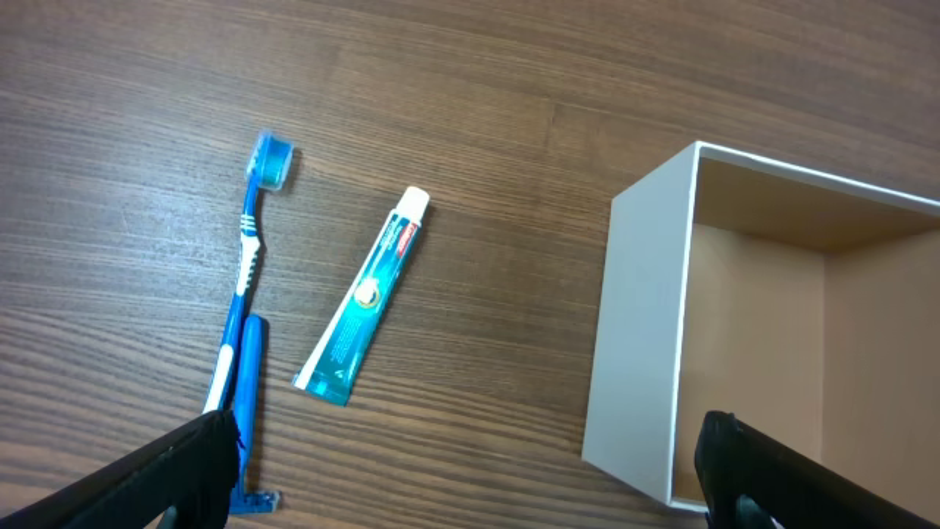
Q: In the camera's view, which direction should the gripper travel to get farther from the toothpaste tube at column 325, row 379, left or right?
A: Right
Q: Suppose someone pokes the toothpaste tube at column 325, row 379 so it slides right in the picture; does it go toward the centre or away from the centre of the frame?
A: Toward the centre
